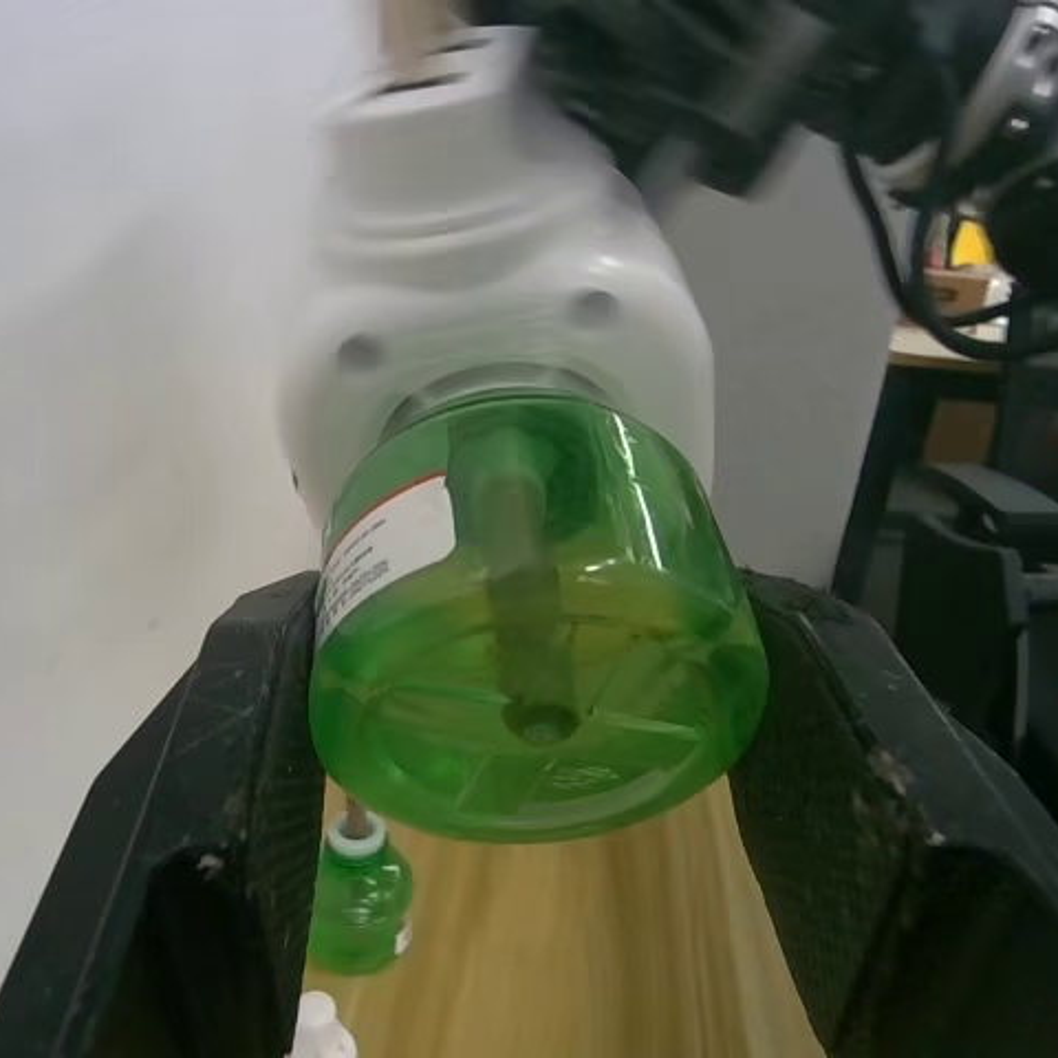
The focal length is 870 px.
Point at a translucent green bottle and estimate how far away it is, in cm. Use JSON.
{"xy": [543, 662], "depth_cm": 7.2}
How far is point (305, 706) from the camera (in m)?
0.078
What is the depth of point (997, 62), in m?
0.215
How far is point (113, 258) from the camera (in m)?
0.313
